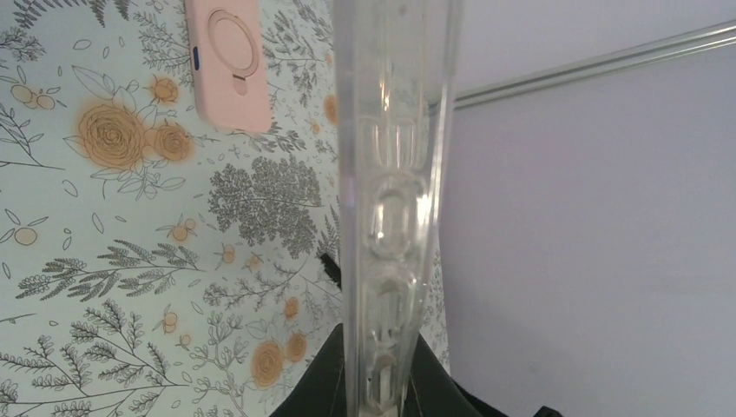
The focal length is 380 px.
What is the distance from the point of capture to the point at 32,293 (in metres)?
0.197

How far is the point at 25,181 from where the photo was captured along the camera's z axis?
19.9 centimetres

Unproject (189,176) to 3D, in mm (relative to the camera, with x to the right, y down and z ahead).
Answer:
(-139, -24, 288)

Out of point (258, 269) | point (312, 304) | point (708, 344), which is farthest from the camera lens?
point (708, 344)

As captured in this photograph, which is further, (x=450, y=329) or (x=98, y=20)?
(x=450, y=329)

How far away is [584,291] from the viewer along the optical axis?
0.709 m

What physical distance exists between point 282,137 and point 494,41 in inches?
22.29

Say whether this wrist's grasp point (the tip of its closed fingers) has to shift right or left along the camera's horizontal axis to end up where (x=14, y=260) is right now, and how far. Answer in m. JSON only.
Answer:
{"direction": "left", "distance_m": 0.185}

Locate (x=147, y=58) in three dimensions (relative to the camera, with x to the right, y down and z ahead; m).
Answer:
(-0.160, -0.107, 0.268)

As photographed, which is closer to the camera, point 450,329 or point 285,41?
point 285,41

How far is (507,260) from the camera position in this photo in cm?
77.7

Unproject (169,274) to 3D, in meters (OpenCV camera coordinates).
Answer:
(-0.141, 0.047, 0.264)

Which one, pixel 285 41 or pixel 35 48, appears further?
pixel 285 41

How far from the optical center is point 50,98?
214mm

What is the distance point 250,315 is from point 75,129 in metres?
0.188

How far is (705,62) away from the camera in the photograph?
2.125 ft

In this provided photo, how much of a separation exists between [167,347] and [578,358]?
0.722 m

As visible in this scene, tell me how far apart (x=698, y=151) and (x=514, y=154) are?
30.3 centimetres

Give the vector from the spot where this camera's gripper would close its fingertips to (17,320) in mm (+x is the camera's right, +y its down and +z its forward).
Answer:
(-182, 23, 95)

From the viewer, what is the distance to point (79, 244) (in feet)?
0.714

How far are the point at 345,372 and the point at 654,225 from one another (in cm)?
79.0

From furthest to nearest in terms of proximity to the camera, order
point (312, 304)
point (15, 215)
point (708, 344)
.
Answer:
point (708, 344) > point (312, 304) > point (15, 215)

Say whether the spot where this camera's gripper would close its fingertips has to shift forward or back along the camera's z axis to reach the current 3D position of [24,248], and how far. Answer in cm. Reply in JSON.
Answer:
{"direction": "forward", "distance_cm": 10.1}

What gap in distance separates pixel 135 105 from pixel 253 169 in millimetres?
112

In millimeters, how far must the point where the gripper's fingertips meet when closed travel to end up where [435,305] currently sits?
660

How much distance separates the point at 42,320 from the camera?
0.199 meters

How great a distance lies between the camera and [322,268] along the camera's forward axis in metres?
0.422
